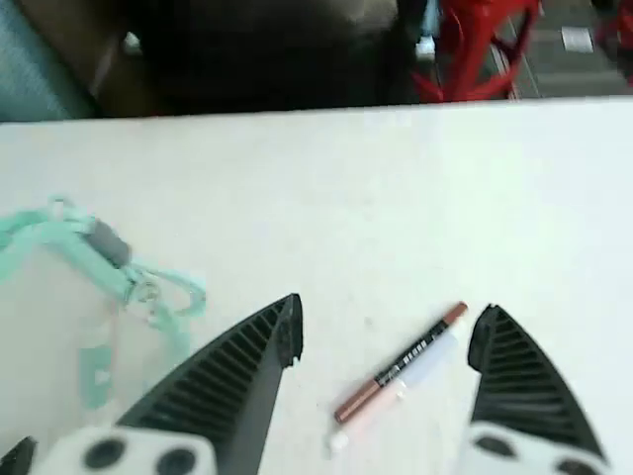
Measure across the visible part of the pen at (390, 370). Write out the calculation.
Actual span ≈ 15.0 cm
Endpoints: (336, 420), (464, 303)
Apparent span = √((464 − 336)² + (420 − 303)²) = 173 px
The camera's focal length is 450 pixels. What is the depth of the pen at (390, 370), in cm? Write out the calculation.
Distance = focal length × actual span ÷ apparent span = 450 × 15.0 ÷ 173 = 39.0 cm
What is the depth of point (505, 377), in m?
0.09
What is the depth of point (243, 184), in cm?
48.0
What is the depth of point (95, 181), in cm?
50.4
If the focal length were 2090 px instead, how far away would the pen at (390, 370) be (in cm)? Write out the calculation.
Distance = focal length × actual span ÷ apparent span = 2090 × 15.0 ÷ 173 = 181.2 cm
